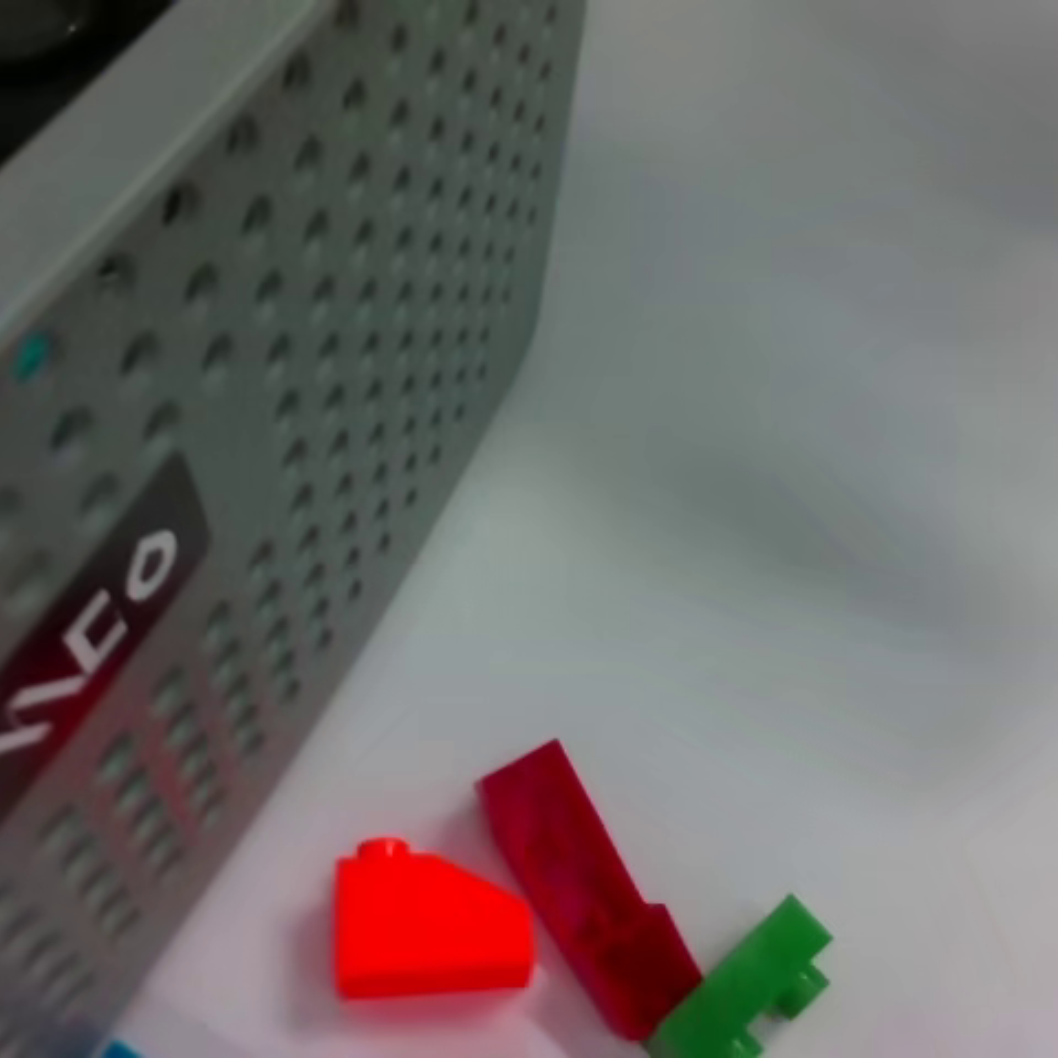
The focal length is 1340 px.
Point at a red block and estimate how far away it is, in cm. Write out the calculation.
Location: (428, 926)
Opposite edges: (331, 920), (532, 920)
Apparent span = 532 − 331 = 201 px
Real span ≈ 3.2 cm
Distance from the camera = focal length × real span ÷ apparent span = 1340 × 3.2 ÷ 201 = 21.3 cm
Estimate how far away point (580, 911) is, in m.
0.222
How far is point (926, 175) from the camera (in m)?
0.325
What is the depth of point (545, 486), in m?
0.274
